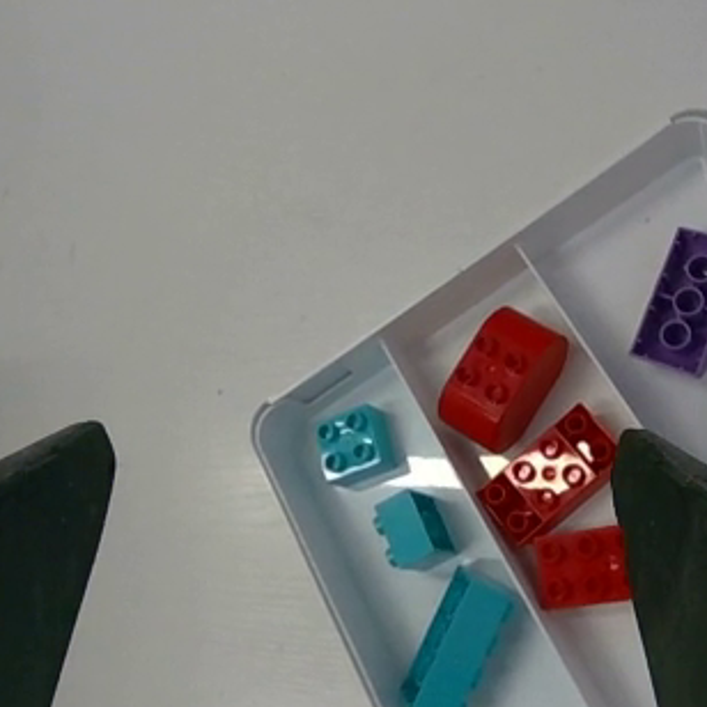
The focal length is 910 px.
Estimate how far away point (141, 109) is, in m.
0.598
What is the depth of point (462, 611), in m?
0.383
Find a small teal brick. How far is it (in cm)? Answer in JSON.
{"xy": [354, 439], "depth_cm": 44.3}
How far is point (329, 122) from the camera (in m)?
0.531
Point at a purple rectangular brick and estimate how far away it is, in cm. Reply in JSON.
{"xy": [701, 274], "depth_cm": 40.5}
